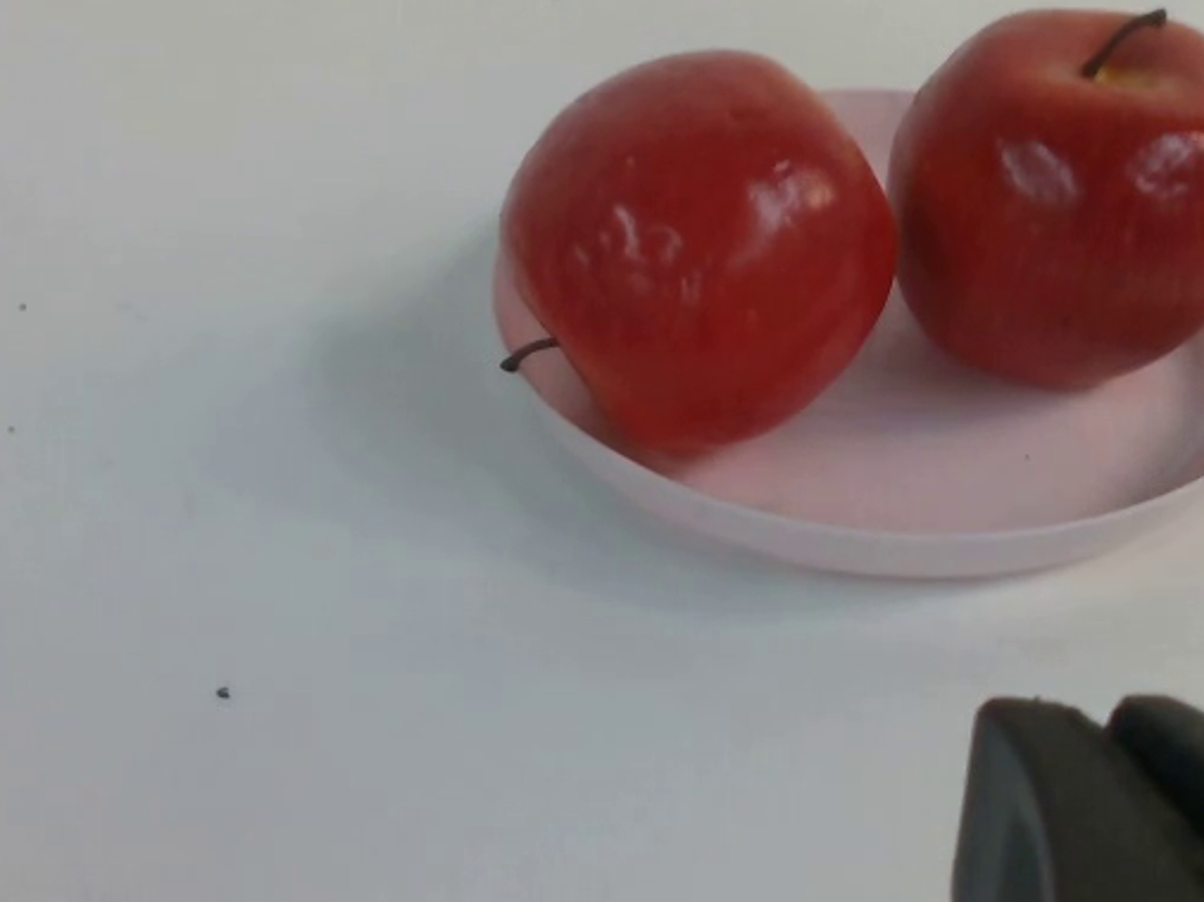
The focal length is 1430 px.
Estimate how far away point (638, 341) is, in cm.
27.2
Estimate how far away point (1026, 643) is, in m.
0.282
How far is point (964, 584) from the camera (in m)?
0.294
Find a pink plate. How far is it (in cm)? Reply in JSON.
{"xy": [929, 470], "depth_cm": 31.7}
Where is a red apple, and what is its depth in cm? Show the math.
Location: (1081, 167)
Edge pixels: (1080, 10), (1080, 386)
Span in the image = 386 − 10 = 376 px
Actual span ≈ 7.9 cm
Depth = focal length × actual span / span in the image = 1430 × 7.9 / 376 = 30.0 cm
